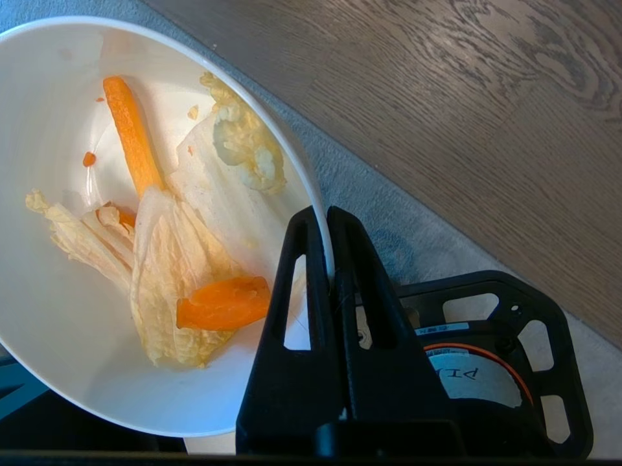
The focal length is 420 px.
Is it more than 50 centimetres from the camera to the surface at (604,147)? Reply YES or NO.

YES

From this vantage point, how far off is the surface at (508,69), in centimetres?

The surface at (508,69) sits about 68.9 centimetres away.

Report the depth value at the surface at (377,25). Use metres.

About 0.703 metres from the camera.

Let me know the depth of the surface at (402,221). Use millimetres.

The depth is 791 millimetres.

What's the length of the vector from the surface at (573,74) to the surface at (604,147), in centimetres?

I get 13.0 centimetres.

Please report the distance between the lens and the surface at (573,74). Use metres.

Around 0.674 metres.

